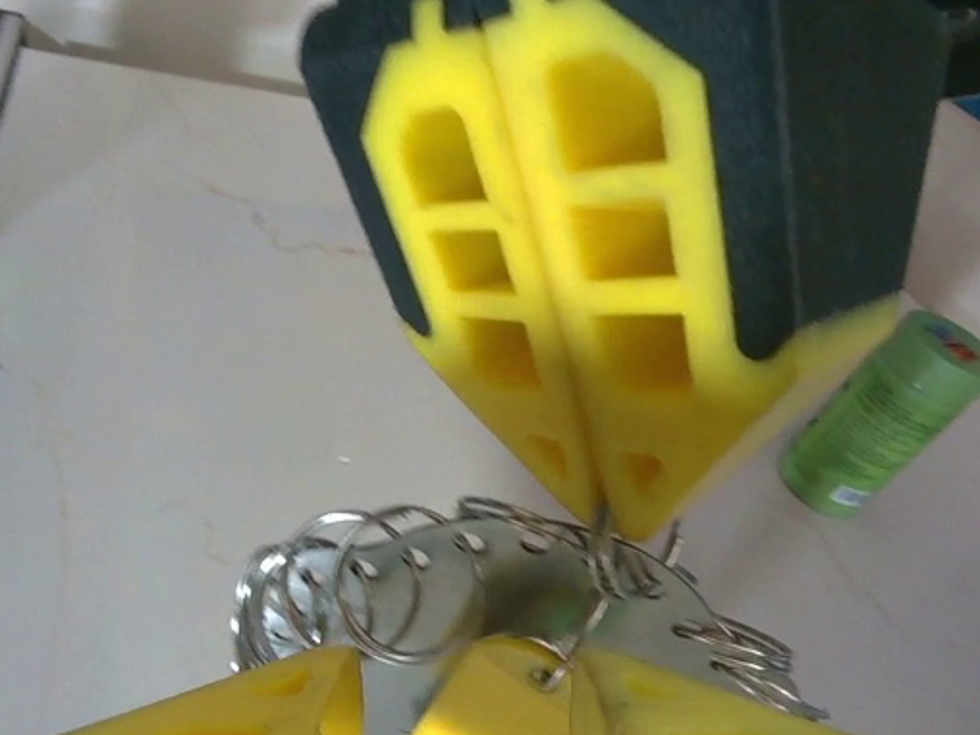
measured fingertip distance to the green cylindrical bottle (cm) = 33.8
